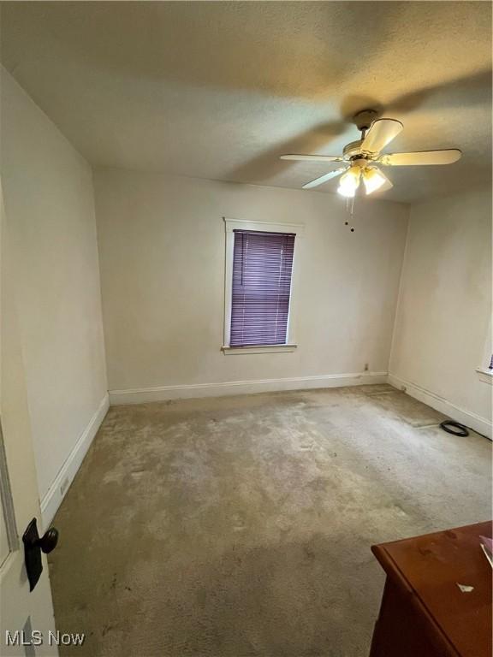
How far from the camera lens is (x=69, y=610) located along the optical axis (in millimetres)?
1319

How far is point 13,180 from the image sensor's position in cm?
147

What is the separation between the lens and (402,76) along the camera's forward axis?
138cm

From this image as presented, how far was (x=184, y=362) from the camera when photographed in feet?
11.2

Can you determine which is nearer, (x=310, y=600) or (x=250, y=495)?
(x=310, y=600)

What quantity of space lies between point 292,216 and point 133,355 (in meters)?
2.47

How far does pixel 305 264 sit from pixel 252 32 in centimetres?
251

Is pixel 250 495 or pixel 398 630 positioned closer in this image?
pixel 398 630

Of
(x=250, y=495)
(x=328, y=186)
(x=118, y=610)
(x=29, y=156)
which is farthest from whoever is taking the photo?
(x=328, y=186)

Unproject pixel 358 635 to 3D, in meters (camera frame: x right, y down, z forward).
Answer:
(0.50, 1.38, 1.27)

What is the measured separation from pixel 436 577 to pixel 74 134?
3046 mm

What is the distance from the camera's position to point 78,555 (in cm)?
158

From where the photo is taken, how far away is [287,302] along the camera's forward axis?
358cm

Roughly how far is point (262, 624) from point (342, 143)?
292cm

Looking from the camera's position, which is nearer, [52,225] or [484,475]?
[52,225]

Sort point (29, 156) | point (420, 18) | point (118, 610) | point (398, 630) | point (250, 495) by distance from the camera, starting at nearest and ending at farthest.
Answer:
1. point (398, 630)
2. point (420, 18)
3. point (118, 610)
4. point (29, 156)
5. point (250, 495)

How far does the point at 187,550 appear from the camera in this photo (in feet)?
5.34

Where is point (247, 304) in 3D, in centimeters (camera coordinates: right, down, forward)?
(2, -30, 344)

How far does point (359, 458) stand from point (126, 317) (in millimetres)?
2724

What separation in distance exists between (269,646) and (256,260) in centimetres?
304

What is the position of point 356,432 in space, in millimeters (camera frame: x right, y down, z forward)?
(1122, 1061, 2889)

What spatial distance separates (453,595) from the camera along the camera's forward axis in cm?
67

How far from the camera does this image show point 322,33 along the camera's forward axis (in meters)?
1.15
